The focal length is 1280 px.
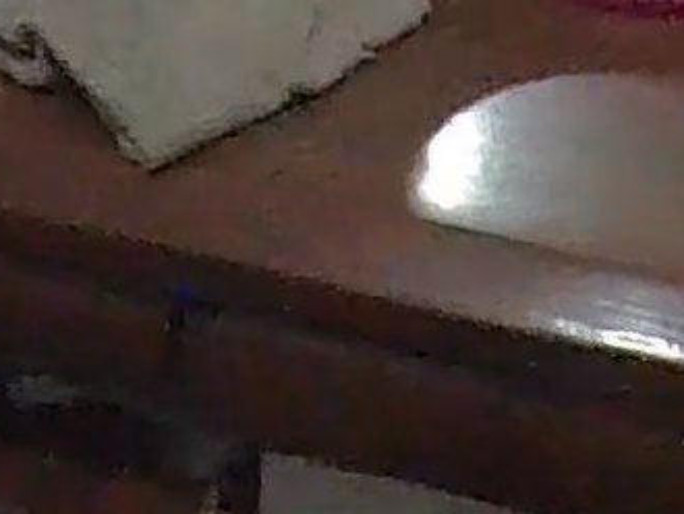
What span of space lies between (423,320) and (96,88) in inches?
5.65

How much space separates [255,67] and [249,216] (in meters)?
0.05

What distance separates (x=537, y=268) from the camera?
0.47 meters

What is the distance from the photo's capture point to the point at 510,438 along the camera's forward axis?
47.5cm

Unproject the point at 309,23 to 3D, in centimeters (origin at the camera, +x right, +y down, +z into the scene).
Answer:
(-1.1, -8.3, 45.7)

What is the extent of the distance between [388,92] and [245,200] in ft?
0.23

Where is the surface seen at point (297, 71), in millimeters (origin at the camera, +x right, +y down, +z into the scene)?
(-16, -65, 449)

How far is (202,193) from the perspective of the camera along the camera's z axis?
1.425ft

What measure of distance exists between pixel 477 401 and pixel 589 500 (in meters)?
0.06

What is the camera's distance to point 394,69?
0.47 m

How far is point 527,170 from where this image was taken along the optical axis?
47.0 cm

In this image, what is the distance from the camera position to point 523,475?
18.83 inches

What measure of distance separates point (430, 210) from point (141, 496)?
22.5 centimetres

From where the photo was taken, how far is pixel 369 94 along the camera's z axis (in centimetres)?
46.5

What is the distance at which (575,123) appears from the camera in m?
0.47

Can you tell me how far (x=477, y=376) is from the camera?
1.542 ft

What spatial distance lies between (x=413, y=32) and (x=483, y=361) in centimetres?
12.7

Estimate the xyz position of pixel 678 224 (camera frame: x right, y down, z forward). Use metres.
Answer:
(0.124, -0.012, 0.475)
